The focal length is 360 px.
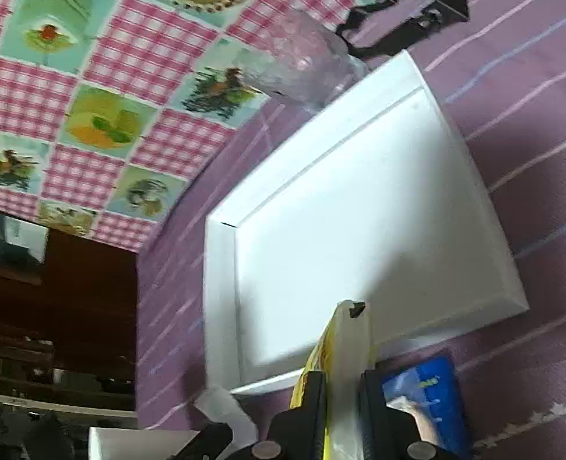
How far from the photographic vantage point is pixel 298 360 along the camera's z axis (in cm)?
26.9

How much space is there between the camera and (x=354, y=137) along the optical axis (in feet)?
0.978

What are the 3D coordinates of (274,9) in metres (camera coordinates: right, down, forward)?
(-0.019, -0.251, 0.350)

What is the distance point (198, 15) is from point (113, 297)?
0.775m

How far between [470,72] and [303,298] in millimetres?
222

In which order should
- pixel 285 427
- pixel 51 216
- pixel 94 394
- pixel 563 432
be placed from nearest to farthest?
pixel 285 427 → pixel 563 432 → pixel 51 216 → pixel 94 394

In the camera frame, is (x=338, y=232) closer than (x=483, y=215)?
No

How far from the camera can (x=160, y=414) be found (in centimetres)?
47.8

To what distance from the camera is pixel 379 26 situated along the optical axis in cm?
32.8

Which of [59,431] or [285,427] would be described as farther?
[59,431]

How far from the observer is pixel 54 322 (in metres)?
0.940

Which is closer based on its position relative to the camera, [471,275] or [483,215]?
[483,215]

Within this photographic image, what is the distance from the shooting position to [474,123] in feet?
0.682

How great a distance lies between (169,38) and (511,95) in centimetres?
34.1

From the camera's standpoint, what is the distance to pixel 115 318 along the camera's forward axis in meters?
0.990

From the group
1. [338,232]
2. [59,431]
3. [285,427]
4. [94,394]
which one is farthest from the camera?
[94,394]

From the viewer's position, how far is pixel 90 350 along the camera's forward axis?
1.190 meters

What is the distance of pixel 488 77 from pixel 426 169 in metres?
0.086

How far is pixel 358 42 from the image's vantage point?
34.2cm

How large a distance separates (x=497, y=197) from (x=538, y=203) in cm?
2.6

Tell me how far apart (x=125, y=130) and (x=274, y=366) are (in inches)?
14.53

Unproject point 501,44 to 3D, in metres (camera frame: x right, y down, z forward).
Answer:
(0.152, -0.148, 0.205)

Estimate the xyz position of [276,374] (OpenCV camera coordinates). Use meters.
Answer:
(-0.008, 0.121, 0.285)
